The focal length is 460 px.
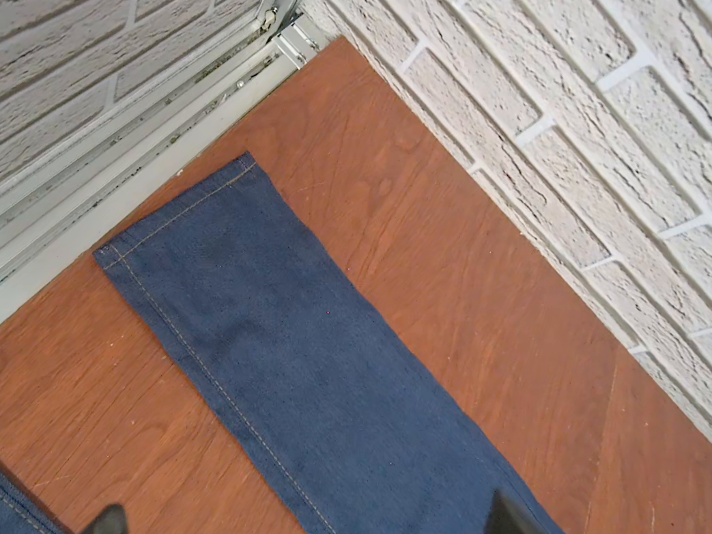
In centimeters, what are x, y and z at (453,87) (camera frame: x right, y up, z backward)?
(10.6, 18.9, -52.6)

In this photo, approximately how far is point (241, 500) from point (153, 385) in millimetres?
98

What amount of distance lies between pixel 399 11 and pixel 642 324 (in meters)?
0.462

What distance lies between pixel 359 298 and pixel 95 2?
0.294m

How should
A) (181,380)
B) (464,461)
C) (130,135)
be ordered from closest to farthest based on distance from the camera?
1. (181,380)
2. (130,135)
3. (464,461)

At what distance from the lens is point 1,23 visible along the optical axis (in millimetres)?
215

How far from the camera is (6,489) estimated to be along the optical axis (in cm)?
25.0

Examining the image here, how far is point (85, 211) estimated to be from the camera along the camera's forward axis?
347 millimetres

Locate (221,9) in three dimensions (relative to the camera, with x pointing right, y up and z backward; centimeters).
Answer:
(-13.5, 23.7, -43.6)

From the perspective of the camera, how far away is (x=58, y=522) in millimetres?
260

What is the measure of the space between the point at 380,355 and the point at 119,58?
0.318 meters

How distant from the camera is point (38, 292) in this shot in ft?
0.958

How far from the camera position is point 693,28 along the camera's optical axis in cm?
40.7

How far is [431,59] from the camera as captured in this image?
51.7cm

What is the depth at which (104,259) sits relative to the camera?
0.319 meters

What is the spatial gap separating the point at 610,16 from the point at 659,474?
1.589 feet

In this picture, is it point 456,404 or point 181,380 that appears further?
point 456,404

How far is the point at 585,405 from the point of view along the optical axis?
0.555 meters

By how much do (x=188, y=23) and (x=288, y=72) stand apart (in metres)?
0.126

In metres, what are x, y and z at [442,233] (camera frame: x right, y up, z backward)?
(0.093, 0.035, -0.523)

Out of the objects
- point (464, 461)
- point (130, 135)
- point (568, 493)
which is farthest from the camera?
point (568, 493)

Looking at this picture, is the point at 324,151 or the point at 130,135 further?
the point at 324,151

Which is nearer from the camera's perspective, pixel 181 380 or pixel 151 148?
pixel 181 380
